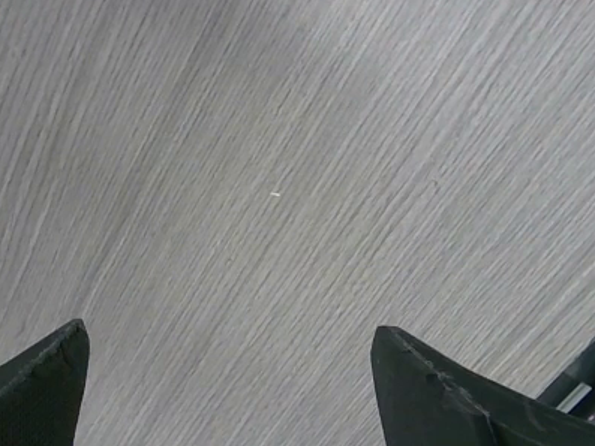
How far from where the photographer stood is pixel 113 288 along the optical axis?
28.0cm

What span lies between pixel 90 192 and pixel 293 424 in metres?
0.162

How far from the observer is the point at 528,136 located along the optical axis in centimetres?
26.2

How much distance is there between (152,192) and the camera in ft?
0.865

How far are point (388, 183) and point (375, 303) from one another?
0.199 feet

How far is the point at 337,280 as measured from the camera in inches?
11.15

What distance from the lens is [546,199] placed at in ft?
0.893

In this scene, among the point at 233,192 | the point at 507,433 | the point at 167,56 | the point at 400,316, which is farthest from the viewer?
the point at 400,316

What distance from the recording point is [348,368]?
302 mm

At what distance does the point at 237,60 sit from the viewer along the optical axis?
245mm

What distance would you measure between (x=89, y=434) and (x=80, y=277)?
9.8 centimetres

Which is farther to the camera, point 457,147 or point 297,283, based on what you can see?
point 297,283

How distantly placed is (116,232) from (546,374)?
8.96 inches

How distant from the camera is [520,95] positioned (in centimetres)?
25.5

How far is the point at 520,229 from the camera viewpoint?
277mm

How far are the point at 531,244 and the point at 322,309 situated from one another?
10.1 cm

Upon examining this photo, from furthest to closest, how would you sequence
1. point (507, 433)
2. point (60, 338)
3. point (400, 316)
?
point (400, 316) → point (60, 338) → point (507, 433)

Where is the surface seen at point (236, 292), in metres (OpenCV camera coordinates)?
(-0.030, 0.034, 0.284)

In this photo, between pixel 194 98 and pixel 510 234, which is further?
pixel 510 234

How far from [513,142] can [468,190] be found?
2.7cm

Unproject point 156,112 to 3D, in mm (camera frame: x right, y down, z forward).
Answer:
(-61, -47, 251)

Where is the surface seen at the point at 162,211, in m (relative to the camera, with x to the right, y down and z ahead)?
(-0.062, -0.005, 0.267)

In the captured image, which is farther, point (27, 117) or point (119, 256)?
point (119, 256)
